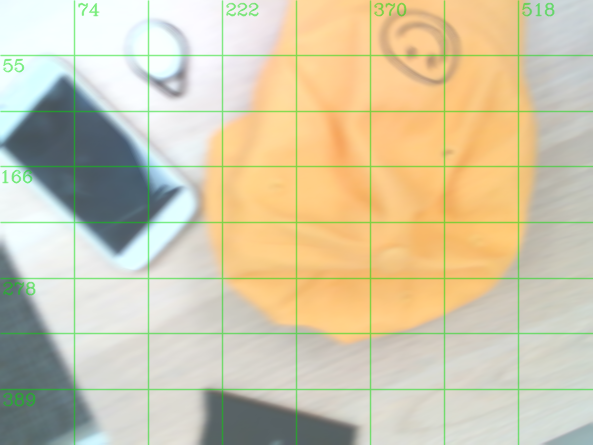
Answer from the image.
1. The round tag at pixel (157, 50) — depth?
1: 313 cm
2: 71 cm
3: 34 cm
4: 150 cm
3
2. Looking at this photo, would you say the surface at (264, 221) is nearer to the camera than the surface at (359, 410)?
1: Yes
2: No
1
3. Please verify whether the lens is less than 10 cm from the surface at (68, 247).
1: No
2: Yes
1
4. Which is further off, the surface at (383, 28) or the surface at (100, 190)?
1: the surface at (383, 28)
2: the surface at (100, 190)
2
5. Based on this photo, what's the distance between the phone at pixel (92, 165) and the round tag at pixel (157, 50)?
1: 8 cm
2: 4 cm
1
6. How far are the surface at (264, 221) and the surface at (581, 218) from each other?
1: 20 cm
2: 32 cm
1
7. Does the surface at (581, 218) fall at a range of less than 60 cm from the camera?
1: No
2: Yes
2
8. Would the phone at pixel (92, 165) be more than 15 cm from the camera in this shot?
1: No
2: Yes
2
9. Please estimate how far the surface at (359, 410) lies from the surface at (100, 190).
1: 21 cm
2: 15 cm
1
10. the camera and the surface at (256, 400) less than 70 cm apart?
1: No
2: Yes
2
